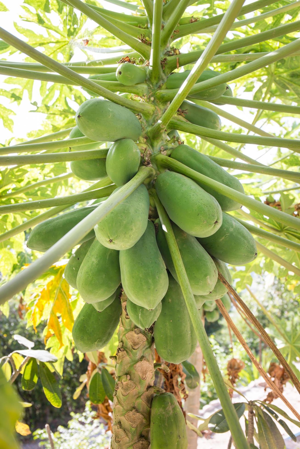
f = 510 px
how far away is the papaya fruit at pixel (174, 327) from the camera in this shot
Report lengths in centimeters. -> 128.9 cm
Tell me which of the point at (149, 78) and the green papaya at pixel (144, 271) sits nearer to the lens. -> the green papaya at pixel (144, 271)
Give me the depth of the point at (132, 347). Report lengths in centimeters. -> 135.3 cm
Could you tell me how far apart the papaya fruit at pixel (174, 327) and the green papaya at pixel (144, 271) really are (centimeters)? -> 19.7 cm
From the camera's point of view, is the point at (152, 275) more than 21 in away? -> yes
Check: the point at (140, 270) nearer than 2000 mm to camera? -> yes
